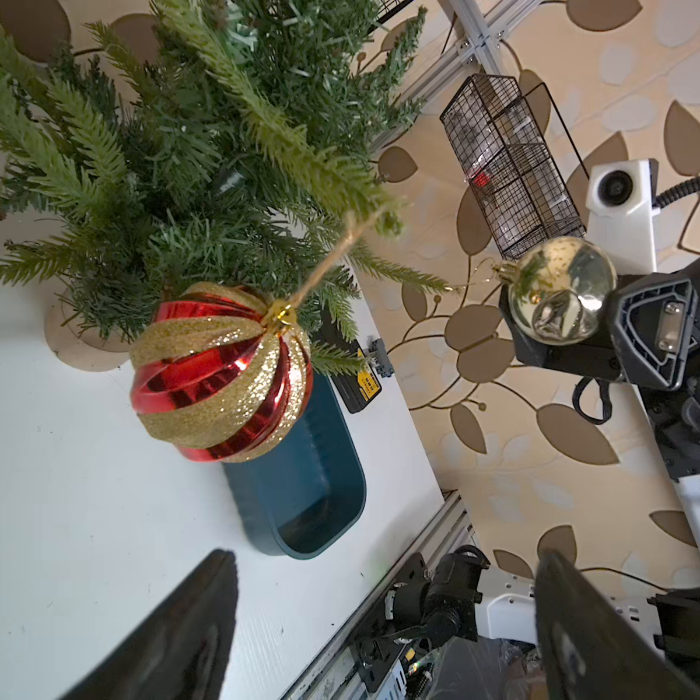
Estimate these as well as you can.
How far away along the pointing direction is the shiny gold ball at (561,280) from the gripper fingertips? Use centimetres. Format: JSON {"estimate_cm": 14.7}
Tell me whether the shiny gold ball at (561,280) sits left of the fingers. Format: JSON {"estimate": false}
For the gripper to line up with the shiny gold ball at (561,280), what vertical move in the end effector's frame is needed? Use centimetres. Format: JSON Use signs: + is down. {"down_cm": -2.2}
